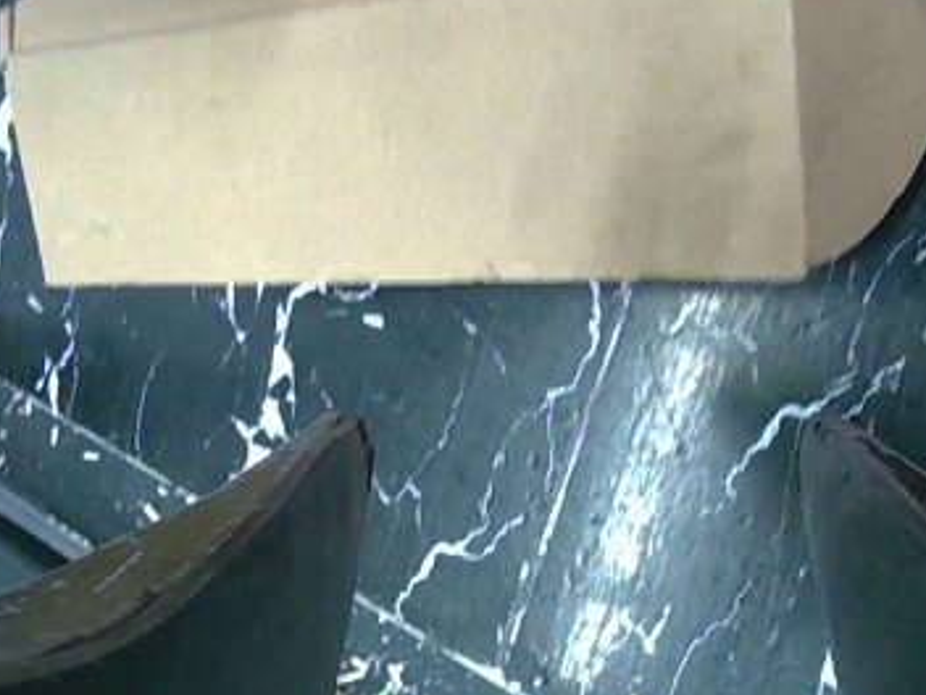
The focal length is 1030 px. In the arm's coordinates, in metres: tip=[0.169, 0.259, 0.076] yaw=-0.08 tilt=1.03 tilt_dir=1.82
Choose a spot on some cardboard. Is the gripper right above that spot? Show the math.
Cardboard: at (493, 38)
Where the gripper would land: (741, 430)
Gap right in the image ~ -0.020 m
Gap up in the image ~ 0.066 m
Image right, in the arm's axes = (cos(yaw), sin(yaw)) = (cos(-0.08), sin(-0.08)) = (0.997, -0.080)
Image up, in the arm's axes = (-sin(yaw), cos(yaw)) = (0.080, 0.997)
Move = gap right * image right + gap up * image up = -0.020 * (0.997, -0.080) + 0.066 * (0.080, 0.997) = (-0.015, 0.067) m
Goal = tip + move = (0.169, 0.259) + (-0.015, 0.067) = (0.154, 0.326) m
Distance to move = sqrt((-0.015)**2 + 0.067**2) = 0.069 m
Lined up (within 0.02 m)? 0.069 >= 0.02, so no
